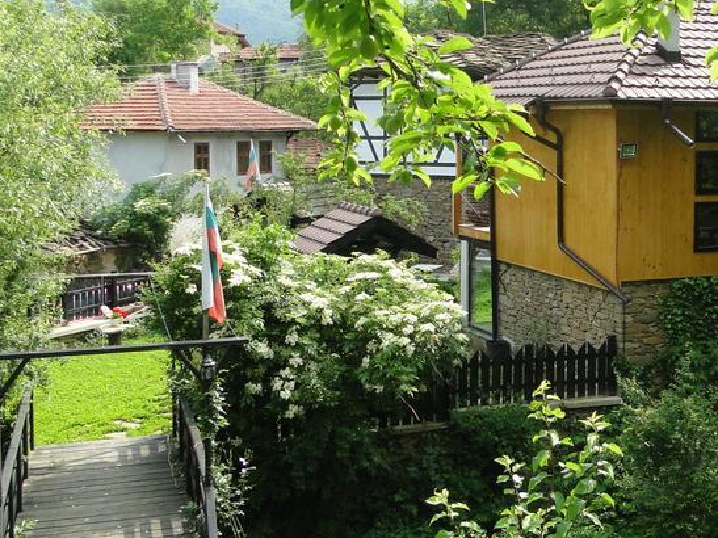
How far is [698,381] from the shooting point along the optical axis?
34.9 ft

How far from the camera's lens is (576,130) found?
1181 centimetres

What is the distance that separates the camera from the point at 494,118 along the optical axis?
9.57ft

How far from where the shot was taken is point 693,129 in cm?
1103

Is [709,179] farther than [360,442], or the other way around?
[709,179]

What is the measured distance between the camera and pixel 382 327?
9242 mm

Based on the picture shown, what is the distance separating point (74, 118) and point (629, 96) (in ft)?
25.8

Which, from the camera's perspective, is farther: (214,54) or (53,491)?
(214,54)

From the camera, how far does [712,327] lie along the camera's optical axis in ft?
36.3

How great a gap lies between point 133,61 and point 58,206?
4793cm

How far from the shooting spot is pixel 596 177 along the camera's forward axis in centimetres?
1137

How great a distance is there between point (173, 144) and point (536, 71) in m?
18.0

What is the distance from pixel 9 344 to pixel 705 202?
8371 millimetres

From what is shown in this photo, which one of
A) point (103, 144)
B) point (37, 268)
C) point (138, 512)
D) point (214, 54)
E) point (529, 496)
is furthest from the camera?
point (214, 54)

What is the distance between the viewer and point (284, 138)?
32369mm

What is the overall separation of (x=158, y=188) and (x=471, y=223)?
13260 mm

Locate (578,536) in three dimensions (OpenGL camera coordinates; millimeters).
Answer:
(1018, -1234, -4089)

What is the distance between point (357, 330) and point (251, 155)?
21.8 m

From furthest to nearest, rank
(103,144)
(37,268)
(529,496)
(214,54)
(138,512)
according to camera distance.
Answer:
(214,54)
(103,144)
(37,268)
(138,512)
(529,496)

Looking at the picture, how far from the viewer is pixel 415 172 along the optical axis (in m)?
3.18

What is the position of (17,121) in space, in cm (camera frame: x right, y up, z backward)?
(-367, 163, -1012)

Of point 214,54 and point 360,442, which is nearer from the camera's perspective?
point 360,442

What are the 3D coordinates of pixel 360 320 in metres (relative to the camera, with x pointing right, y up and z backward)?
(0.03, -0.52, -9.21)
